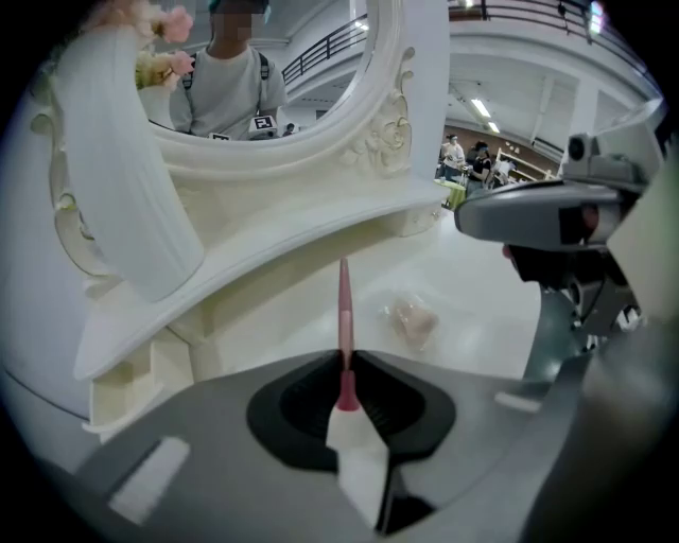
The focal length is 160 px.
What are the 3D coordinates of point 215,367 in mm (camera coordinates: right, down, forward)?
(-153, 116, 144)

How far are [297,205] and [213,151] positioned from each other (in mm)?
137

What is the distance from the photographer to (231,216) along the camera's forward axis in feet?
0.645

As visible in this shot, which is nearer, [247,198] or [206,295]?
[206,295]

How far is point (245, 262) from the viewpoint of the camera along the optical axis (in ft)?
0.457

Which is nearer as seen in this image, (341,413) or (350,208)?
(341,413)

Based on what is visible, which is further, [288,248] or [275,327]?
[275,327]

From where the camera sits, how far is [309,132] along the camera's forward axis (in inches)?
7.56

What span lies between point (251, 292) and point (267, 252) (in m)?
0.113

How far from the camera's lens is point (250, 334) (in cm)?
18.0

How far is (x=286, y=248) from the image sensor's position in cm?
16.3

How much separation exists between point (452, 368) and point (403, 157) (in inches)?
17.33

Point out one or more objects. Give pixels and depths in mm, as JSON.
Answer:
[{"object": "thin pink makeup pencil", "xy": [343, 317], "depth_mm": 122}, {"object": "small pinkish puff", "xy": [413, 317], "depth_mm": 181}]

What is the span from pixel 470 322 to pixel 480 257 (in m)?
0.194

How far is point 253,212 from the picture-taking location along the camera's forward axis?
21.4cm

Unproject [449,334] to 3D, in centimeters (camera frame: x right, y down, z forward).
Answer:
(13.5, 8.1, 17.4)

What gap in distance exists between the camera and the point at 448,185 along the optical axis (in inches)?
88.77

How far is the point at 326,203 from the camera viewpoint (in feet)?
0.766
